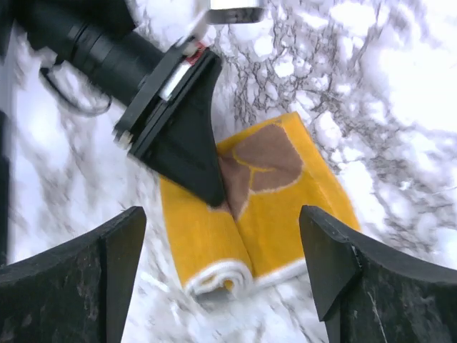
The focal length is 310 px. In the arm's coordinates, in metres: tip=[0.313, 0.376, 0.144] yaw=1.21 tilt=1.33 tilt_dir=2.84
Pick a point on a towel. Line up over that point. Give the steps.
Towel: pixel (235, 244)
Spot straight below the gripper: (259, 256)
Offset right in the picture ≈ -0.014 m
Offset up in the picture ≈ 0.005 m
Picture right, in the arm's axes = (cos(yaw), sin(yaw)) = (cos(1.21), sin(1.21)) = (0.353, 0.936)
Picture up, in the arm's axes = (-sin(yaw), cos(yaw)) = (-0.936, 0.353)
Move = offset right · picture right + offset up · picture up = -0.014 · (0.353, 0.936) + 0.005 · (-0.936, 0.353) = (-0.010, -0.011) m
Goal = tip + move = (0.313, 0.376) + (-0.010, -0.011) = (0.303, 0.365) m
Distance to move = √((-0.010)² + (-0.011)²) = 0.015 m
Lined up already (within 0.02 m)? 0.015 < 0.02, so yes
